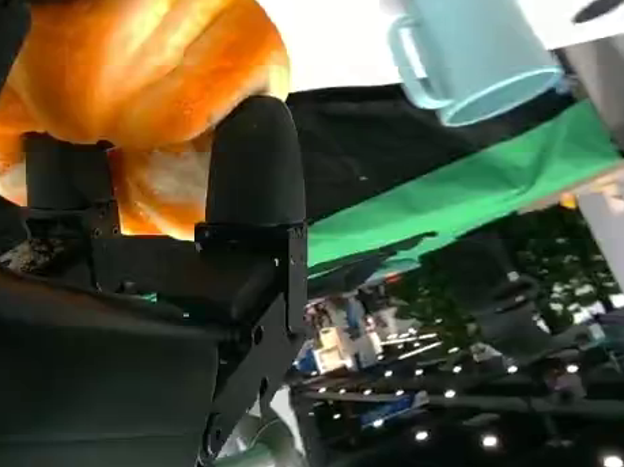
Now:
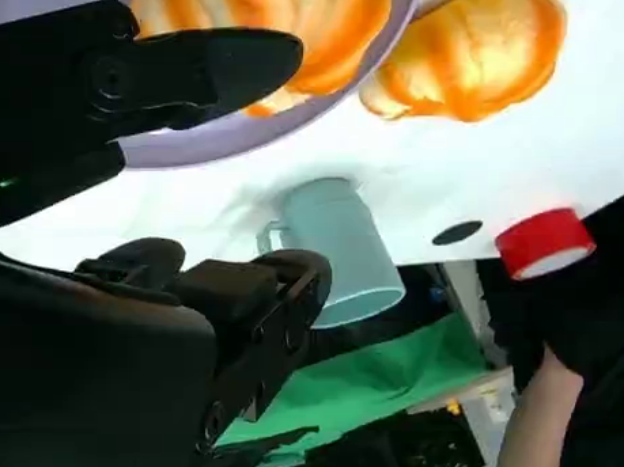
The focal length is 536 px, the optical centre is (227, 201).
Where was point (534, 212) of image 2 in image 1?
out of view
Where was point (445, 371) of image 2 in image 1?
[571, 164]
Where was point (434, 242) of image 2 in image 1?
[575, 20]
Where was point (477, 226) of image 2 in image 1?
out of view
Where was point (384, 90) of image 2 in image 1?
out of view
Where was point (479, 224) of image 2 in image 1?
out of view
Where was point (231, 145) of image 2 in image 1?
out of view
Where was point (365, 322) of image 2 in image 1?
[480, 124]
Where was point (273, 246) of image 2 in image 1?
[403, 46]
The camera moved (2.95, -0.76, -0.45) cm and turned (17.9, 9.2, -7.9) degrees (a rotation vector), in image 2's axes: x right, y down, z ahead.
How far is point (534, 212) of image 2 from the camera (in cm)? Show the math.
In image 1: out of view, so can't triangulate
Depth by eye ≈ 58.8 cm
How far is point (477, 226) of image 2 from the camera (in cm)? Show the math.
In image 1: out of view, so can't triangulate
Depth by eye ≈ 58.3 cm
